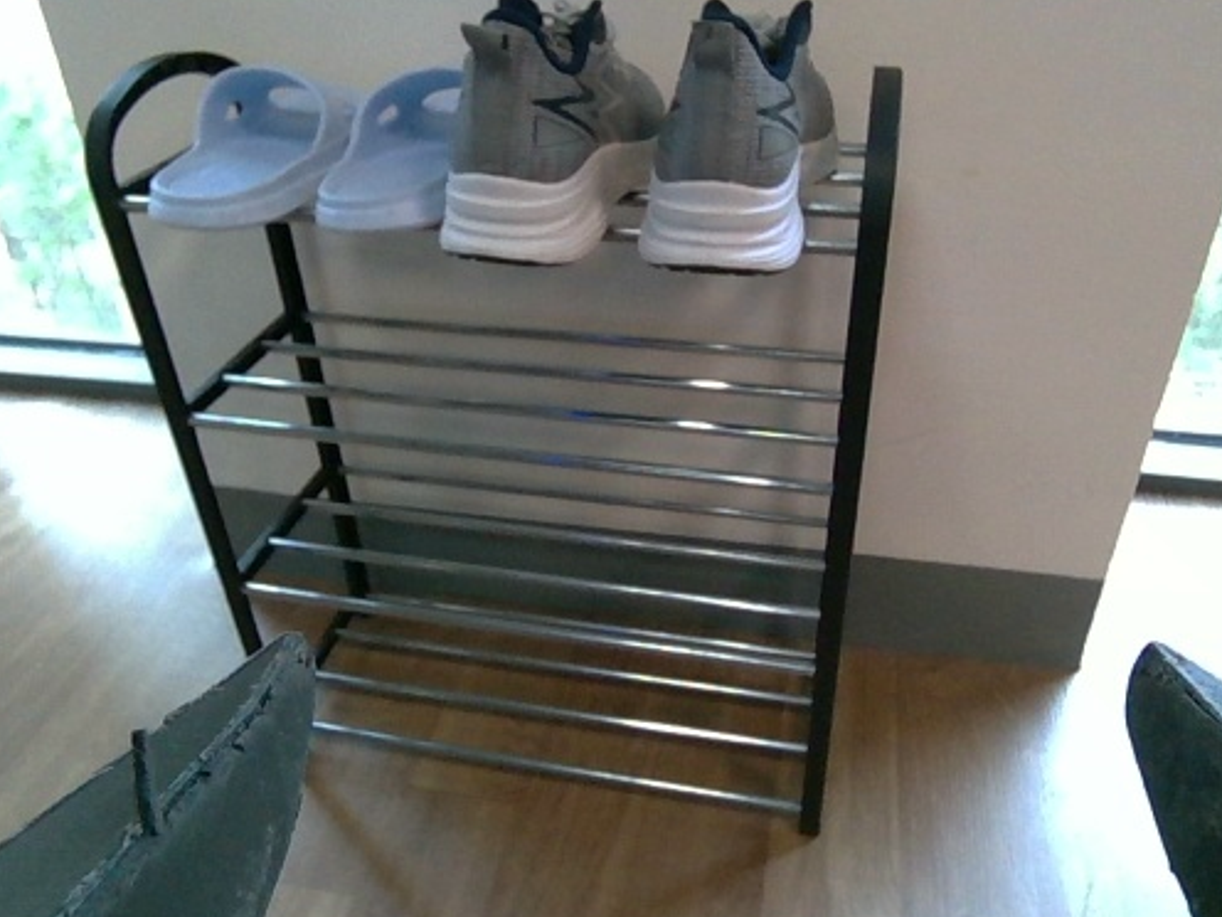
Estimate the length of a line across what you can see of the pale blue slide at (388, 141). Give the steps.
Real span ≈ 8.8 cm
Opposite edges: (377, 227), (397, 80)
Apparent span = √((397 − 377)² + (227 − 80)²) = 148 px
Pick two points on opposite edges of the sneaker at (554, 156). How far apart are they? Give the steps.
Real span ≈ 13.3 cm
Opposite edges: (543, 262), (570, 9)
Apparent span = √((570 − 543)² + (262 − 9)²) = 254 px
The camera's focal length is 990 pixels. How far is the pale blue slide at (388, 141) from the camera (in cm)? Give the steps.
Distance from the camera = focal length × real span / apparent span = 990 × 8.8 / 148 = 58.9 cm
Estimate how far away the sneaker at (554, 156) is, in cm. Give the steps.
Distance from the camera = focal length × real span / apparent span = 990 × 13.3 / 254 = 51.8 cm
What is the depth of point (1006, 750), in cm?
85.8
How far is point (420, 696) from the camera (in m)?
0.92
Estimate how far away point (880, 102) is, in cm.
50.9
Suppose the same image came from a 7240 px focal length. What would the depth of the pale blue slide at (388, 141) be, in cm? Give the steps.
Distance from the camera = focal length × real span / apparent span = 7240 × 8.8 / 148 = 430.5 cm
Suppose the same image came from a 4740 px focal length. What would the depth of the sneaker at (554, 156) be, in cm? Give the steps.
Distance from the camera = focal length × real span / apparent span = 4740 × 13.3 / 254 = 248.2 cm
